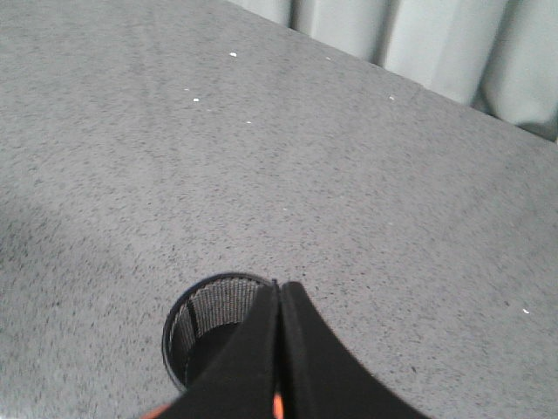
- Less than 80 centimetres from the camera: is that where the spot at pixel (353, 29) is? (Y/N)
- Y
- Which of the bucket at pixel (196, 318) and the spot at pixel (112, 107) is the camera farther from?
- The spot at pixel (112, 107) sits farther back.
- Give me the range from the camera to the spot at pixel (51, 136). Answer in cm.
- Around 48.3 centimetres.
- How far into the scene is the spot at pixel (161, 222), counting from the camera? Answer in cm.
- Close to 42.8 centimetres.
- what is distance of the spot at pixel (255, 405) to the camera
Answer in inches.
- Somewhere near 2.5 inches.
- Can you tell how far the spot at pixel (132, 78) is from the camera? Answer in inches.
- Somewhere near 21.8 inches.
